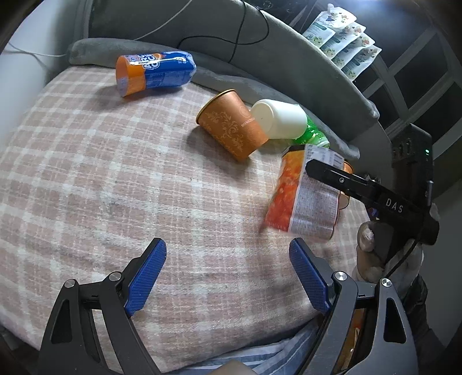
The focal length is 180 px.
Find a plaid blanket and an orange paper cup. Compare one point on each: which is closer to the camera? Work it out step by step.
Plaid blanket: pixel (101, 173), depth ≈ 14.9 cm
Orange paper cup: pixel (225, 116), depth ≈ 20.2 cm
Depths: 14.9 < 20.2
Answer: plaid blanket
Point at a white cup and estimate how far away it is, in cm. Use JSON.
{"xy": [283, 120], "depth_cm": 25.5}
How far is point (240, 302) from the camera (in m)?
0.158
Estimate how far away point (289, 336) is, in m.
0.160
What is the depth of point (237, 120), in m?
0.203
